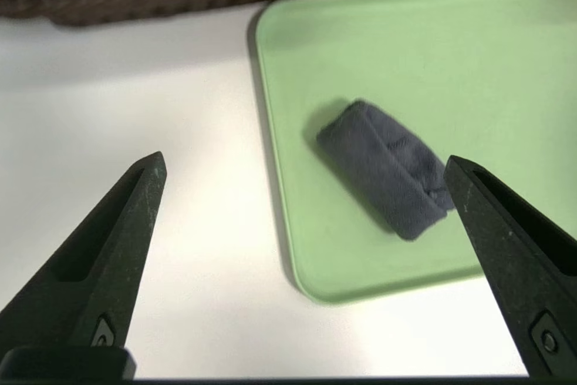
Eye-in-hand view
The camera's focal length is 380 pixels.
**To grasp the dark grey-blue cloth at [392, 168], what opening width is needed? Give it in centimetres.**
6.2

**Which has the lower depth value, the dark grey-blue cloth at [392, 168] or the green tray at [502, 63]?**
dark grey-blue cloth

